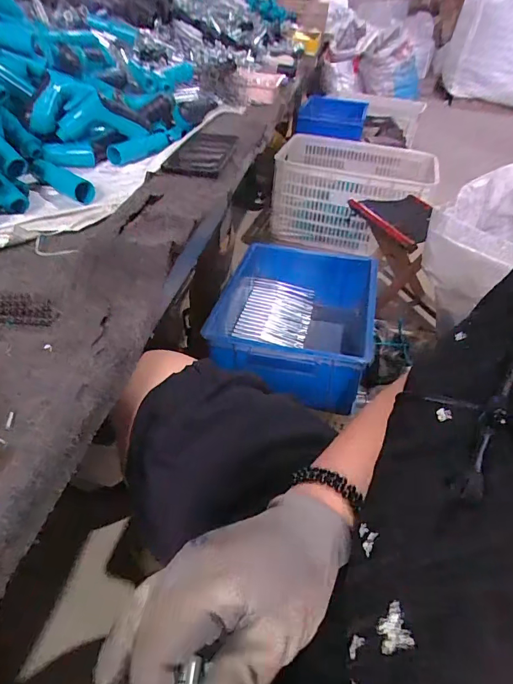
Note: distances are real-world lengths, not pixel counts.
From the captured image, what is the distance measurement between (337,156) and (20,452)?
1892mm

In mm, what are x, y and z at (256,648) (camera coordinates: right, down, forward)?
(0, 139, 192)

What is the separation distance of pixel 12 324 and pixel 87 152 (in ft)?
1.324

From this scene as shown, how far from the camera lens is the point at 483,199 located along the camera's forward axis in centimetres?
70.6

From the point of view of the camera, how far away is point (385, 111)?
224.4 centimetres

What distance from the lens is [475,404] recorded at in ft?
0.651

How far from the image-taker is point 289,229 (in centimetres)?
184.2

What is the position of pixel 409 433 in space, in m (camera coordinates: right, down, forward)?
(0.076, 0.046, 0.212)

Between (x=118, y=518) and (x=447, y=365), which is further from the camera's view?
(x=118, y=518)

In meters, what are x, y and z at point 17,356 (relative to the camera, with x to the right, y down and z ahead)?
(-0.188, 0.011, 0.335)

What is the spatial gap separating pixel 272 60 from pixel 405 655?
2377mm

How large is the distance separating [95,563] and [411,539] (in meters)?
0.733

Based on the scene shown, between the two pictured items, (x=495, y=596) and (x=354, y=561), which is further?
(x=354, y=561)

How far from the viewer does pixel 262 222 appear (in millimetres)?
1847

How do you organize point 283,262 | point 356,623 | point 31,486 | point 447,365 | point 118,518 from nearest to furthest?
point 356,623 < point 447,365 < point 31,486 < point 118,518 < point 283,262

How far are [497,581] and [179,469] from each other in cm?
28.1

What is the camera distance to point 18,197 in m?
0.524

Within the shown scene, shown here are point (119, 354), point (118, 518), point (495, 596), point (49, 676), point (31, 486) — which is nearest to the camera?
point (495, 596)

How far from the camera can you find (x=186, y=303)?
3.195ft

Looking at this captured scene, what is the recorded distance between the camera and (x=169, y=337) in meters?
1.045

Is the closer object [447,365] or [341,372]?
[447,365]

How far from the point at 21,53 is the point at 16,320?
55.7cm

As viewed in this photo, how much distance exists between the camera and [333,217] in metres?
1.666
